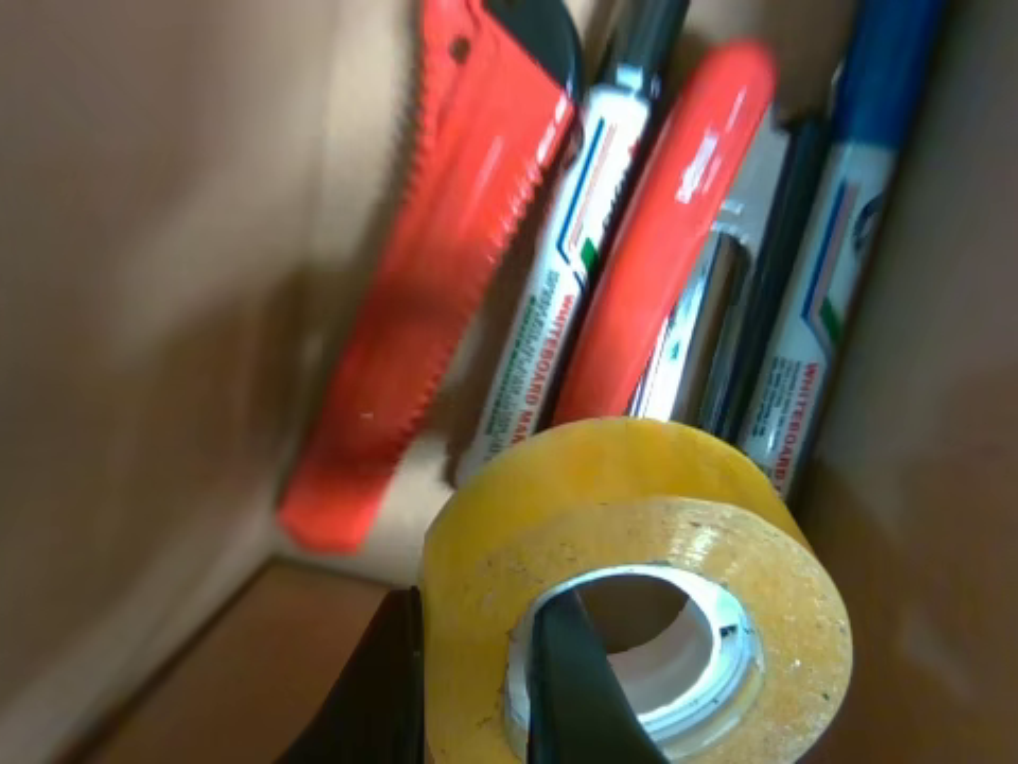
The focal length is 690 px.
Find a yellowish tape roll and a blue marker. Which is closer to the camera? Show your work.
Yellowish tape roll: pixel (630, 529), depth ≈ 7.9 cm
Blue marker: pixel (851, 234), depth ≈ 14.2 cm
Depths: 7.9 < 14.2
Closer to the camera: yellowish tape roll
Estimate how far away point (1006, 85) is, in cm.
12.2
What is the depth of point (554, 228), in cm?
15.2
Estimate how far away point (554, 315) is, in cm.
15.4
